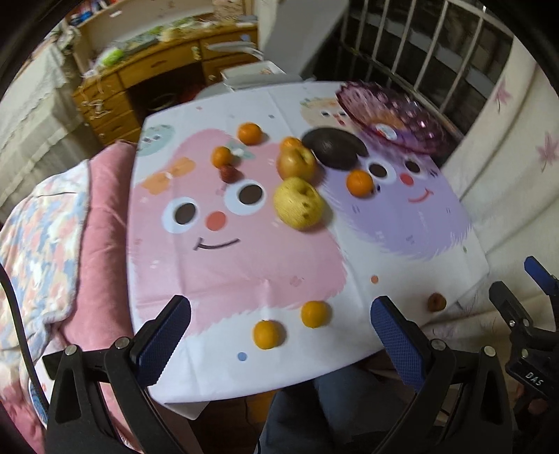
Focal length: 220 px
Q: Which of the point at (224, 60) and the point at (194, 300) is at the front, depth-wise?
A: point at (194, 300)
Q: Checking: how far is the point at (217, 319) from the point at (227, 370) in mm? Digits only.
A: 72
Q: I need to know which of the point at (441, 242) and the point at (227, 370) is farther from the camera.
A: point at (441, 242)
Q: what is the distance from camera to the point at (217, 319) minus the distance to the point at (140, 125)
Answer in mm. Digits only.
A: -796
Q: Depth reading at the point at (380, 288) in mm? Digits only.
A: 282
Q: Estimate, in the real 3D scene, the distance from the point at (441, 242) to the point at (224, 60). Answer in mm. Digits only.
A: 1317
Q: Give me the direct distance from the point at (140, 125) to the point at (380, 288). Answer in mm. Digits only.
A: 1538
